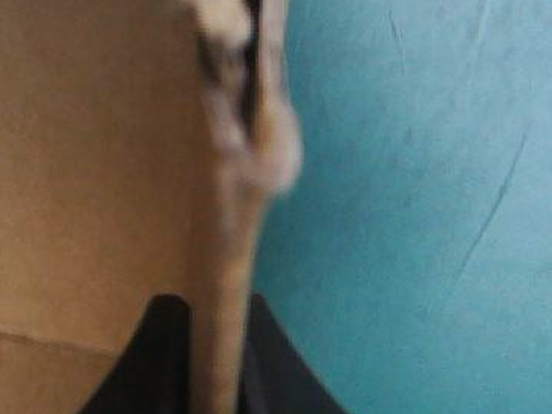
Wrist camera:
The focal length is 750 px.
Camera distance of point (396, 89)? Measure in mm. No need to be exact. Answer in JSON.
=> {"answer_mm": 216}
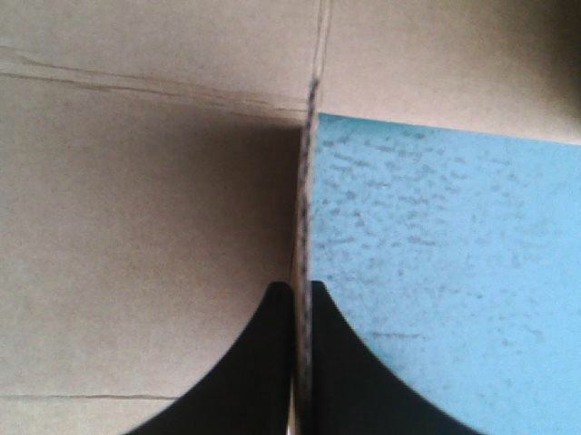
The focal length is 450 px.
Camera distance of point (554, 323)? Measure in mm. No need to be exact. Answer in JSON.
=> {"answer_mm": 248}
